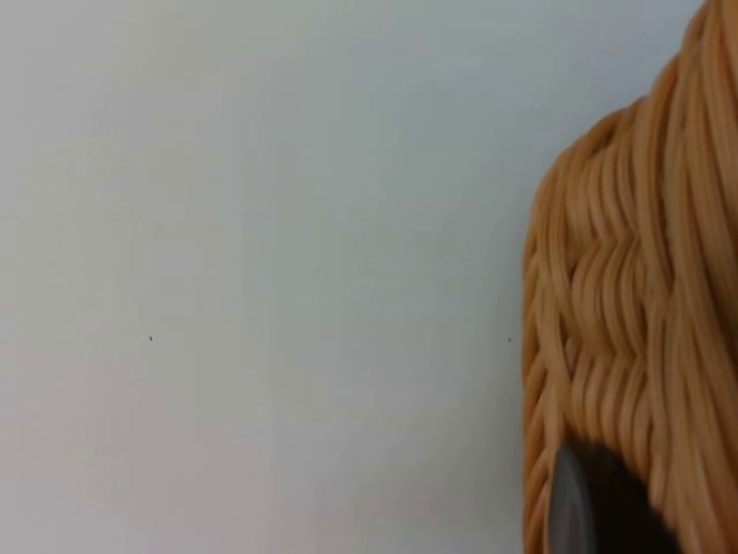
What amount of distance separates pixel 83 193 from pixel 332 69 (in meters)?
0.09

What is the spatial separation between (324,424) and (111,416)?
0.06m

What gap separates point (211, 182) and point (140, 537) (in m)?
0.10

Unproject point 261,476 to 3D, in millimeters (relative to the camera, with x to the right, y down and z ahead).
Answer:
(-33, 56, 212)

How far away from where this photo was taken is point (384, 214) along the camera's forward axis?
0.23m

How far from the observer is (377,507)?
221 mm

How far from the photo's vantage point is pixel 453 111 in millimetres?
241

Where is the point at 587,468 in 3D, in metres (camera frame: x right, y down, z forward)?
(0.032, 0.027, 0.108)

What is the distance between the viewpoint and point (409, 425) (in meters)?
0.23

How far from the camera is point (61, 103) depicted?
0.19 metres

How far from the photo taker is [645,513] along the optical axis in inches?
3.85

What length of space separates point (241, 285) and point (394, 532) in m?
0.09

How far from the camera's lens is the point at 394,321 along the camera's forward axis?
228mm

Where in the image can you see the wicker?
(624, 322)

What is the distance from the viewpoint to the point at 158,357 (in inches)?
7.80
